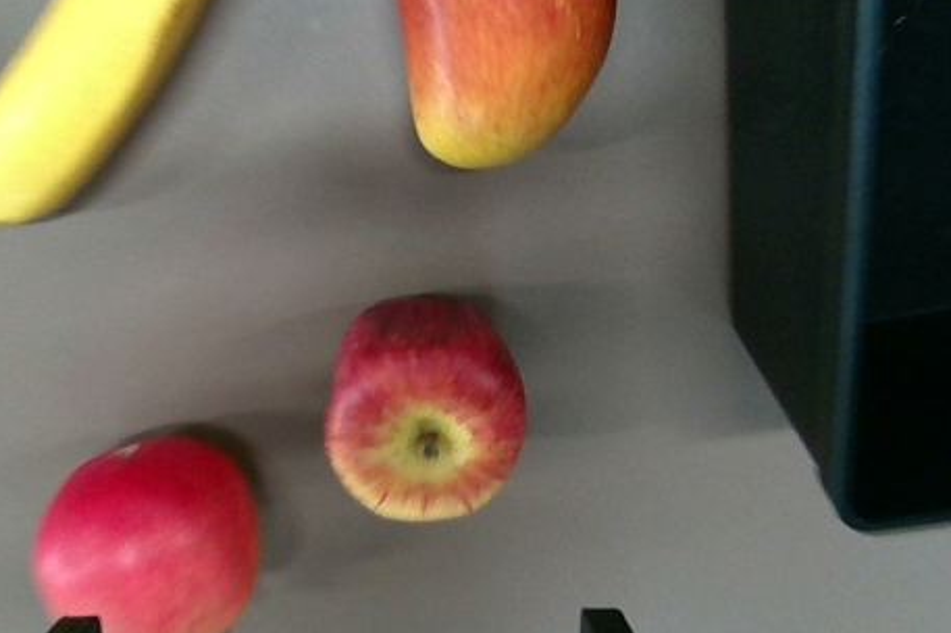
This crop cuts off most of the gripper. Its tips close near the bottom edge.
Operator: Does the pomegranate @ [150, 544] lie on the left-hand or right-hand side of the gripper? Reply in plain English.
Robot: From the hand's current position, the pomegranate @ [150, 544] is to the left.
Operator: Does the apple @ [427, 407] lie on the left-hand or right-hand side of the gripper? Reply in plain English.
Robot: From the hand's current position, the apple @ [427, 407] is to the right.
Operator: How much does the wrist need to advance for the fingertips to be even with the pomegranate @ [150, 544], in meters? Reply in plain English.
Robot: The approach depth from the fingertips to the pomegranate @ [150, 544] is about 0.102 m.
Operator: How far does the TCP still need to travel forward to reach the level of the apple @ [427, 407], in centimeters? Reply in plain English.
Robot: The approach depth from the fingertips to the apple @ [427, 407] is about 8.6 cm.
